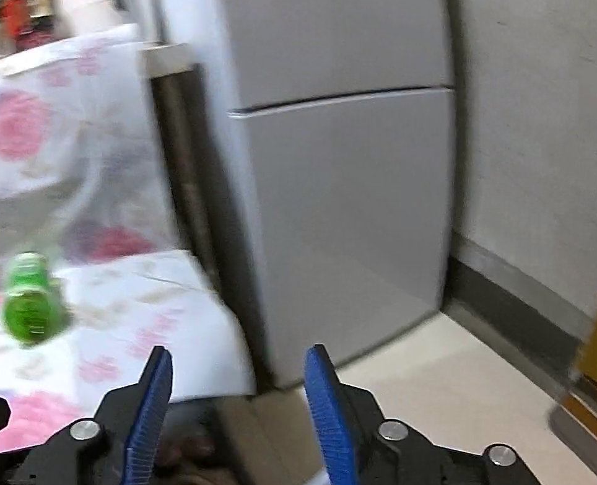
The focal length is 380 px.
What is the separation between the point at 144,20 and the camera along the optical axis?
25.49 inches

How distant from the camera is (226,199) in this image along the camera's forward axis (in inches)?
27.03

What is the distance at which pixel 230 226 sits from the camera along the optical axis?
707 mm

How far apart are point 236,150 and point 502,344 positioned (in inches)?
31.17

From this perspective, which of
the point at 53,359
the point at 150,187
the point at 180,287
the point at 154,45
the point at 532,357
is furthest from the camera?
the point at 532,357

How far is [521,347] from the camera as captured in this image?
0.832 m

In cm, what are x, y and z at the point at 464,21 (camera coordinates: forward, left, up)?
(70.4, -39.5, 49.5)

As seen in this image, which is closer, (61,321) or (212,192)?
(61,321)

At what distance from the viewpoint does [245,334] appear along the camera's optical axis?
2.675 feet

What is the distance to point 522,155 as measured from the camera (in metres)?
0.713

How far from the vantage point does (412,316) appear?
36.65 inches

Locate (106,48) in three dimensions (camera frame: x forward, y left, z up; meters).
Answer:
(0.451, 0.265, 0.288)

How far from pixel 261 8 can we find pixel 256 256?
40.2 cm

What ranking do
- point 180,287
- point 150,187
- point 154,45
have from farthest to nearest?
point 154,45
point 150,187
point 180,287

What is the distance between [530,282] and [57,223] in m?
0.954

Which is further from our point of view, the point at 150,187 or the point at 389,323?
the point at 389,323

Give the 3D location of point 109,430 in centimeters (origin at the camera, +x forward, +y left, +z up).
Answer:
(7.1, 4.1, -4.2)

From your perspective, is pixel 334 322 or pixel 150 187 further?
pixel 334 322

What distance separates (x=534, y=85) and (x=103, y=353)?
851mm

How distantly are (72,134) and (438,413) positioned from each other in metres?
0.833

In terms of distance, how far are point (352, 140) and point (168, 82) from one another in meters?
0.334

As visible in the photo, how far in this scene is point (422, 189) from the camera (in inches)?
30.60

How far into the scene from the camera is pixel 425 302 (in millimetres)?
942
